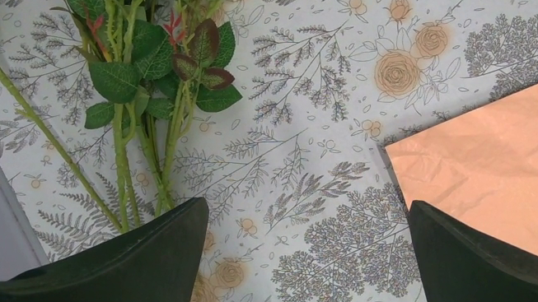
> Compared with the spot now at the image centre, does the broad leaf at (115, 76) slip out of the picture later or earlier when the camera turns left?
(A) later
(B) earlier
(A)
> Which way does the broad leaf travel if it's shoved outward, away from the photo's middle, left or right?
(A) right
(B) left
(B)
